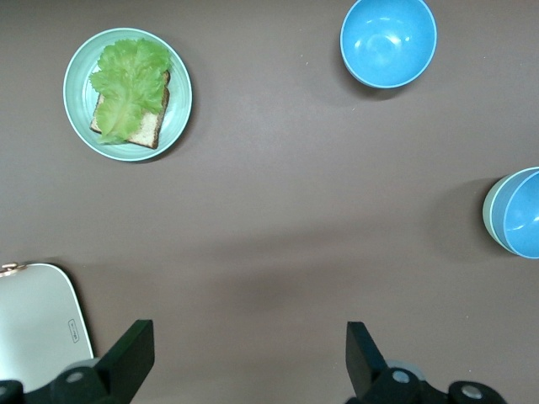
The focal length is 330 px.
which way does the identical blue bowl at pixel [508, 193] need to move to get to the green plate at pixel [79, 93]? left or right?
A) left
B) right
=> A)
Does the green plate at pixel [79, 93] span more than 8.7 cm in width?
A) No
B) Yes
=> B)
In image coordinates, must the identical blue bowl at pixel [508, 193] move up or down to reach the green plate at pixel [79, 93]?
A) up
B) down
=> A)
